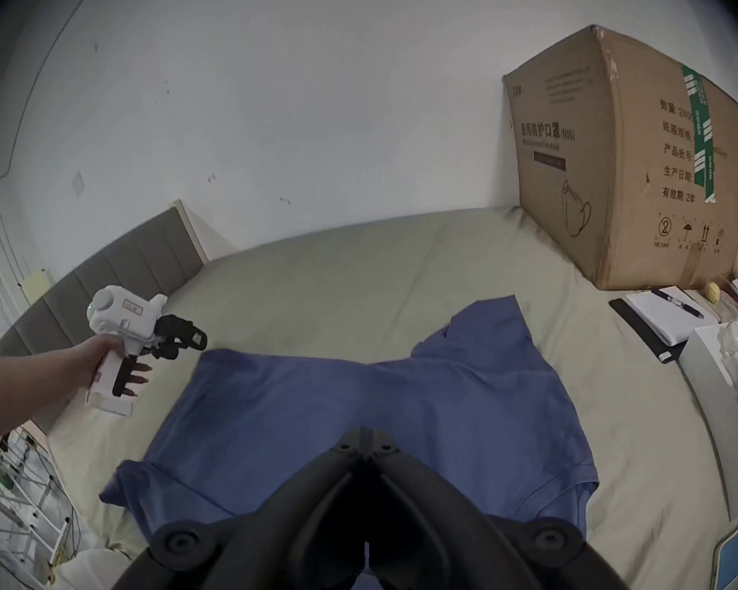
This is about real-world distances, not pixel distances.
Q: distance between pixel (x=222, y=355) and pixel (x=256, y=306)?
The actual distance between pixel (x=222, y=355) and pixel (x=256, y=306) is close to 18.5 centimetres.

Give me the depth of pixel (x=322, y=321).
The estimated depth of pixel (x=322, y=321) from the camera is 50.3 centimetres.

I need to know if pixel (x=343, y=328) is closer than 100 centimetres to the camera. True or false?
true

